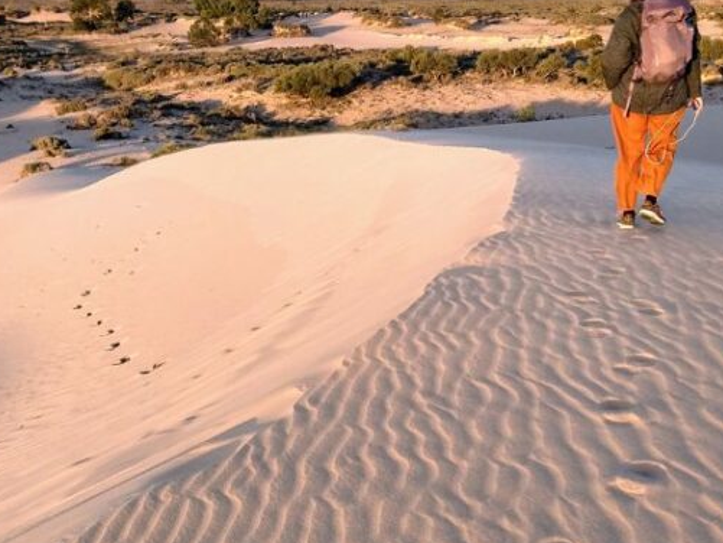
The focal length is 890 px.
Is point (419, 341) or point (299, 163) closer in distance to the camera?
point (419, 341)

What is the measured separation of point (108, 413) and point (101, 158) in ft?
52.4

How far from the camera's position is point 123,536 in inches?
129

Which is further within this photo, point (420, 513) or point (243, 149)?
point (243, 149)

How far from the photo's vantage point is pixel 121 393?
656cm

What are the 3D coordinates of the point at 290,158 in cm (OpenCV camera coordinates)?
(-114, -180, 1419)

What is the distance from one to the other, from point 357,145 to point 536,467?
422 inches

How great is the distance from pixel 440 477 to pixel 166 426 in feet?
6.64

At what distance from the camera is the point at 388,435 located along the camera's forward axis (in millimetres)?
3969

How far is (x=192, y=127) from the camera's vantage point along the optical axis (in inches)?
986

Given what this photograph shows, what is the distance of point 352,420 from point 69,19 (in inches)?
2410

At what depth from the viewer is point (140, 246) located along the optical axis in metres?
11.6

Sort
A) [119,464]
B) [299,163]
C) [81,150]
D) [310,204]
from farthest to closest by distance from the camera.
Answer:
[81,150] > [299,163] > [310,204] > [119,464]

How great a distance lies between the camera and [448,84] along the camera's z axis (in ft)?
91.4

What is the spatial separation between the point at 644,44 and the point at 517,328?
2286 millimetres

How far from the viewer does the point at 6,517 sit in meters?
4.32

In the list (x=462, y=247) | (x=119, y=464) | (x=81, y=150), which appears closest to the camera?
(x=119, y=464)

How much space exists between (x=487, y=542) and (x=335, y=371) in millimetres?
1815

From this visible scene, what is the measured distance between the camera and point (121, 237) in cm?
1216

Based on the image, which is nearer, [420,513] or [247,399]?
[420,513]

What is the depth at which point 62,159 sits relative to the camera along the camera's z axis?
21244 millimetres

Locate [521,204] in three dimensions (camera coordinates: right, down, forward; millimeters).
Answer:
(1428, -601, 8199)

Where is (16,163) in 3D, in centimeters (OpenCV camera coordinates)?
(-863, -270, 2167)
